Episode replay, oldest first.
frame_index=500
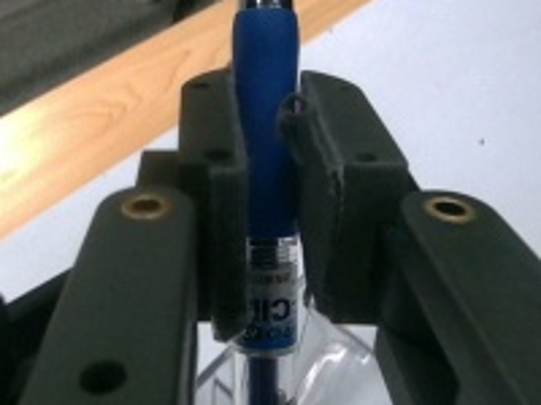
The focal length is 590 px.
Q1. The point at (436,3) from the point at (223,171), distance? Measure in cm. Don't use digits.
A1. Forty-two centimetres.

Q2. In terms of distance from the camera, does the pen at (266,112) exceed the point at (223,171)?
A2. Yep.

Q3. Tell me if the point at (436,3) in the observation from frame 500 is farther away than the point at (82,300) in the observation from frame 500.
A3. Yep.

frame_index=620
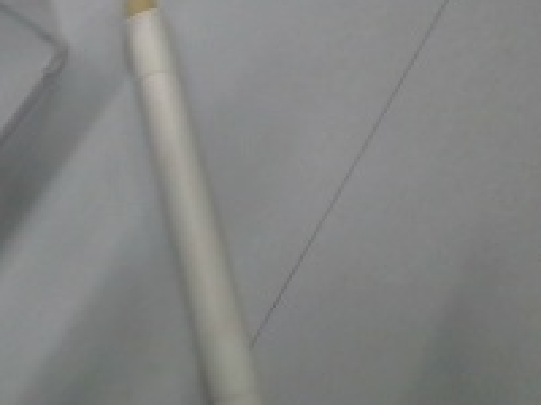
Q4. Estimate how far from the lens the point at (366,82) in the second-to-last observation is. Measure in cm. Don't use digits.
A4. Thirty-eight centimetres.

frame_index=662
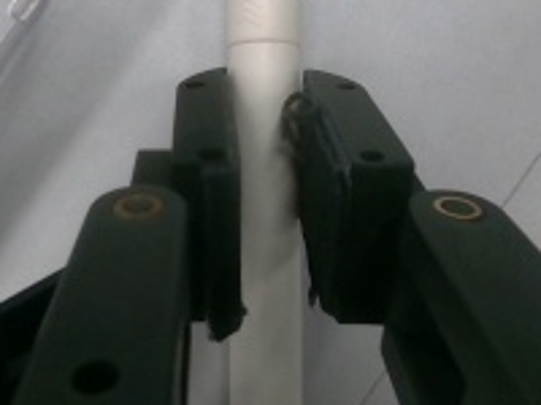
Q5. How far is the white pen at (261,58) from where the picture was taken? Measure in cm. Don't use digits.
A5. Nine centimetres.

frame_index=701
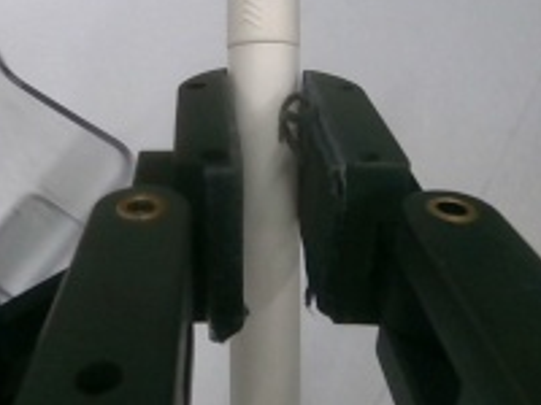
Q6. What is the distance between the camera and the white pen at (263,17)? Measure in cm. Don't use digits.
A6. Ten centimetres.

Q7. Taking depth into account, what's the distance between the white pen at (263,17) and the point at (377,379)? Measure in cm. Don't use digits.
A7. Fifteen centimetres.

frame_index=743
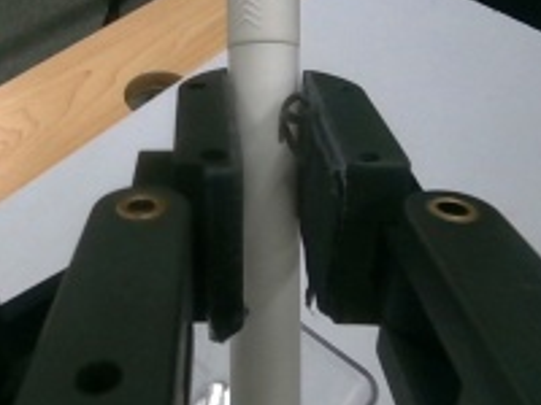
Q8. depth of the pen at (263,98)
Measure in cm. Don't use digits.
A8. Ten centimetres.

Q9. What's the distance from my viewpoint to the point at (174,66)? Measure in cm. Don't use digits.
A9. Forty-three centimetres.

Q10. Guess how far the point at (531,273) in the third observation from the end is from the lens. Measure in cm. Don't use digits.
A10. Seven centimetres.

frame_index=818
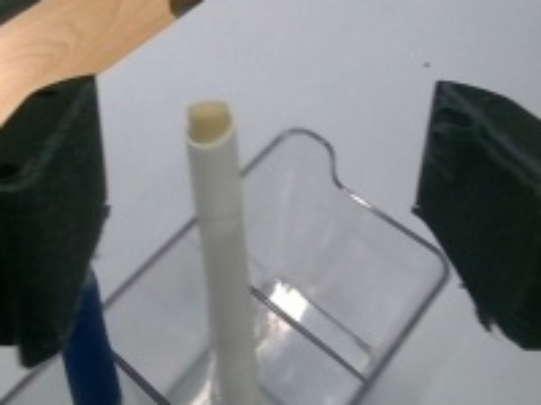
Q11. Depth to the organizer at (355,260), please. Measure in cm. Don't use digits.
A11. Twenty centimetres.

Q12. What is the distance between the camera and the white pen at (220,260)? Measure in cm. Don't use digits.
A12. Sixteen centimetres.

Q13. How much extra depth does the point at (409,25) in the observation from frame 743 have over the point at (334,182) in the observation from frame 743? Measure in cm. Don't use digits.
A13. Thirty-eight centimetres.

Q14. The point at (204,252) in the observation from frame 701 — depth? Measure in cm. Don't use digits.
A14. Nine centimetres.

